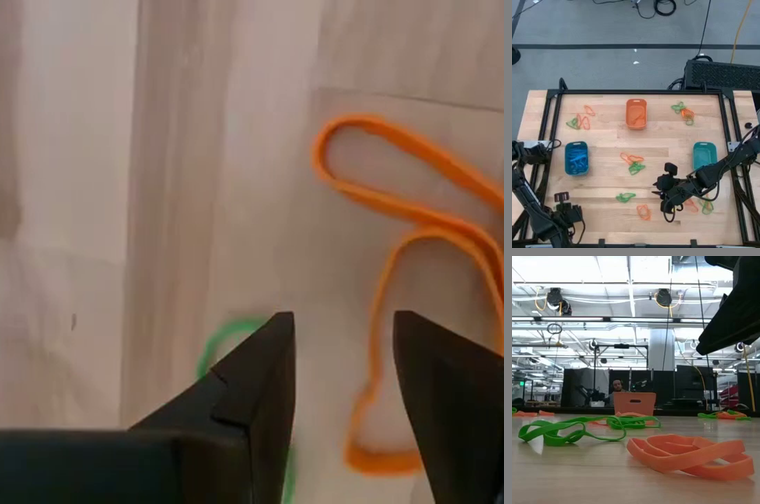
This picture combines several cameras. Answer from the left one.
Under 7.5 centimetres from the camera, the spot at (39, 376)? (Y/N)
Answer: N
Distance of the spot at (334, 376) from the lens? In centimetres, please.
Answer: It's about 12.4 centimetres away.
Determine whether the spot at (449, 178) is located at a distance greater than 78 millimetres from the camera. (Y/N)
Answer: Y
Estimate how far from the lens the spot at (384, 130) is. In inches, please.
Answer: The depth is 4.0 inches.
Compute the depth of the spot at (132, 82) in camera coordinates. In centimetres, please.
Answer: 12.2 centimetres or so.
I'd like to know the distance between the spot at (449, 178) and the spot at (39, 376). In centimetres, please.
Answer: Roughly 14.2 centimetres in a straight line.
